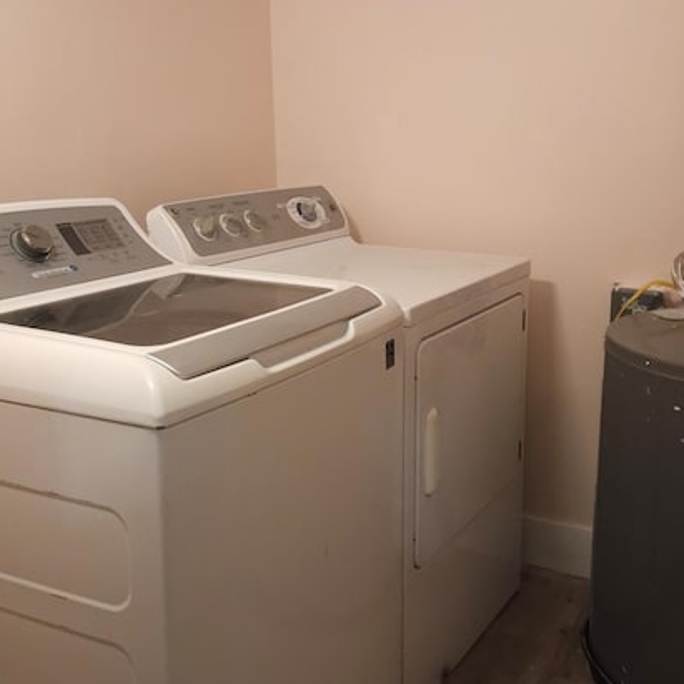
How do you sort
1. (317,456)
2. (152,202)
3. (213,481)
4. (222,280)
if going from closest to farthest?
1. (213,481)
2. (317,456)
3. (222,280)
4. (152,202)

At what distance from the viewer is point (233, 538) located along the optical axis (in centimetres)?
109

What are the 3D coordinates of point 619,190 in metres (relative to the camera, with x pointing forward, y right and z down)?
(2.09, 0.73, -0.40)

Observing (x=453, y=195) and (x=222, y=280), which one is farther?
(x=453, y=195)

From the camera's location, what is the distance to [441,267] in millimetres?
1918

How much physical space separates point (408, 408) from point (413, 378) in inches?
2.3

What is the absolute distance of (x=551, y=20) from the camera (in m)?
2.08

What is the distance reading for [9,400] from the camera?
3.54 ft

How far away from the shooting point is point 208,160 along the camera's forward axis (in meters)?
2.23

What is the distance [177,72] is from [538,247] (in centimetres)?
106

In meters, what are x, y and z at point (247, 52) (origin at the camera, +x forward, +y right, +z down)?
(2.35, -0.27, -0.83)

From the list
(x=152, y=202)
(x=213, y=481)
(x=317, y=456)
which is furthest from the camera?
(x=152, y=202)

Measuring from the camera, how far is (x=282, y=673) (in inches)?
48.5

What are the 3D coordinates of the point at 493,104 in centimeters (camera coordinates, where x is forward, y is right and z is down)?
(220, 41, -65)

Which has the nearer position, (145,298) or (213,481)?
(213,481)

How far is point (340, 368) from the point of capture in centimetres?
129

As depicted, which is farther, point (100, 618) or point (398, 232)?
point (398, 232)

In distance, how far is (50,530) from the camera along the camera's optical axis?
1085 millimetres

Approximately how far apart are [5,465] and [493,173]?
1555 mm

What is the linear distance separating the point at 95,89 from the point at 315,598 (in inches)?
48.6

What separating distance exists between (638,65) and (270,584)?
5.18 ft

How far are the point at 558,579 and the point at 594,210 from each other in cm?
106

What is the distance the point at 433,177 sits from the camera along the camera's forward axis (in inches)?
91.5
